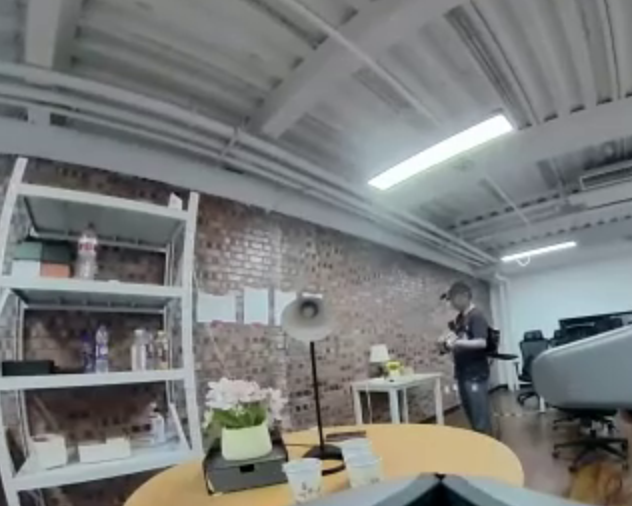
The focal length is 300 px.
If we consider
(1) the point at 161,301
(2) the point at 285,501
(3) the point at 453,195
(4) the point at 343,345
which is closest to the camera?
(2) the point at 285,501

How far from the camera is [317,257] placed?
2.979 metres

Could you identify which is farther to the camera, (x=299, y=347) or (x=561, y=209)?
(x=561, y=209)

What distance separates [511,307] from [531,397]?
168.5 cm

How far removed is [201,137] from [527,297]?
16.483ft

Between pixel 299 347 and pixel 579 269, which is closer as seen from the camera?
pixel 299 347

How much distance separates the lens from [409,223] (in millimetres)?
3453

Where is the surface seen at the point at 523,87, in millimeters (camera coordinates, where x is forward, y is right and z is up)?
(1871, 1410, 1369)

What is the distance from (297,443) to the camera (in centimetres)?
94.2

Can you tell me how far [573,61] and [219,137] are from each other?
2.529m

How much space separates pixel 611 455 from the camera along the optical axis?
112.9 centimetres

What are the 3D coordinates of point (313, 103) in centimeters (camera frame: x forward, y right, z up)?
(204.3, -6.2, 98.6)

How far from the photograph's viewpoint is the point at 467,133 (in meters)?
1.707

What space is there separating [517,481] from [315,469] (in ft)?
1.343

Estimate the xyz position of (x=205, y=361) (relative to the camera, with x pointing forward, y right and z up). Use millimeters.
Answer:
(2144, -821, -722)

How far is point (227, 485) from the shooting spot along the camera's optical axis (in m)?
0.579

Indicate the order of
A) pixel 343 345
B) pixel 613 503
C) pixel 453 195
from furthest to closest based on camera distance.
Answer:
pixel 453 195
pixel 343 345
pixel 613 503

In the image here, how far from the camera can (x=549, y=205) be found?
9.385 ft

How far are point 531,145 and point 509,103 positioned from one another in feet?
1.394

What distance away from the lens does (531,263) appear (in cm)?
429.6

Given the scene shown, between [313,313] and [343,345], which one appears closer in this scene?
[313,313]

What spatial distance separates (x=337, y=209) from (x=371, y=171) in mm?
534

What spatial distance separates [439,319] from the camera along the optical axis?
12.774ft
